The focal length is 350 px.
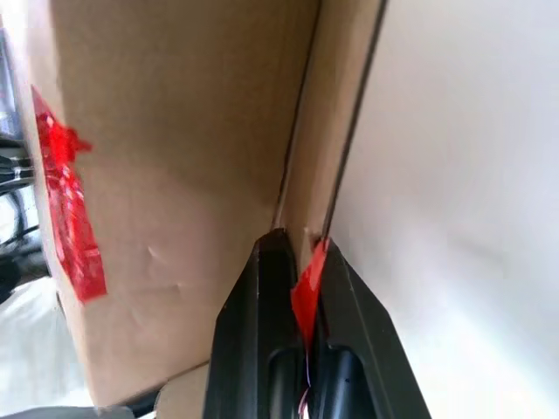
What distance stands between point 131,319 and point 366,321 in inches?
2.65

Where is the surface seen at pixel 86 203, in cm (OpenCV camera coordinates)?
(-4.0, -0.1, 7.2)

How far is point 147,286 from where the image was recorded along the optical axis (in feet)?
0.30

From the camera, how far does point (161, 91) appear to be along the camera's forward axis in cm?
6.7

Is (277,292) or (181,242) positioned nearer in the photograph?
(277,292)

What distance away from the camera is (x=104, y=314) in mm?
92

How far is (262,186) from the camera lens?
0.09 metres

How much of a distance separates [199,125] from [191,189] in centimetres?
1.6

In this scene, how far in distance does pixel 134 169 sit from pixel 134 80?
1.9cm

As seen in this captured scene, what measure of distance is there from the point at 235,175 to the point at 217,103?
0.02 m

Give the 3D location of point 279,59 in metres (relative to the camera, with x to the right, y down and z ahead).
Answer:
(0.001, -0.035, 0.079)

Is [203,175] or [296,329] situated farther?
[203,175]

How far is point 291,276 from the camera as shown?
0.07m

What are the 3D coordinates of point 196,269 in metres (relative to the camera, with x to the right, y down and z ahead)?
(-0.022, 0.017, 0.096)

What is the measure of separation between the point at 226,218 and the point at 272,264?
27 mm

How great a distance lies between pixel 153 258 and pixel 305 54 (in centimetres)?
6.3

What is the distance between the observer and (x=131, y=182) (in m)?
0.07

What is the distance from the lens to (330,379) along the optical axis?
6.1cm

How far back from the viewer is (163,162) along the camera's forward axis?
3.01 inches

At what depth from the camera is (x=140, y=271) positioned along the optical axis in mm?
88

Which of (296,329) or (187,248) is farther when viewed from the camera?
(187,248)
